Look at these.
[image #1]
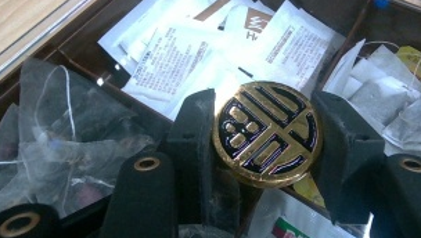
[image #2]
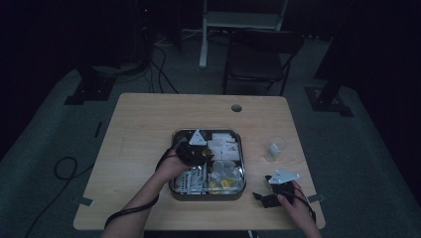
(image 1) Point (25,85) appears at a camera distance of 15 centimeters.
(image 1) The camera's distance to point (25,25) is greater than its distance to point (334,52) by 7 centimeters.
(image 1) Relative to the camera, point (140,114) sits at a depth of 15 centimeters.
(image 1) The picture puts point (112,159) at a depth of 14 centimeters.
